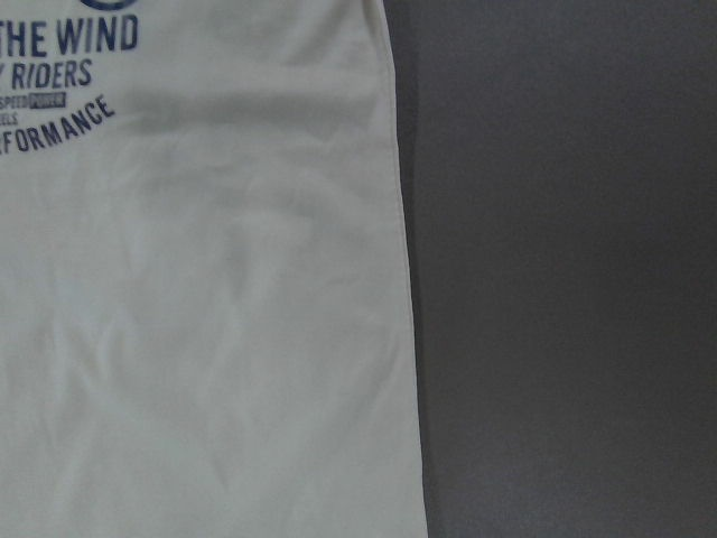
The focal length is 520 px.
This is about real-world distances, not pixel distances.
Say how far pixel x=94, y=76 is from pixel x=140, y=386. I'd say 14.4 cm.
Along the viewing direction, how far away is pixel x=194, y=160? I'd say 23.4 cm.
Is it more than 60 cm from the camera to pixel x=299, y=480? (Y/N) N
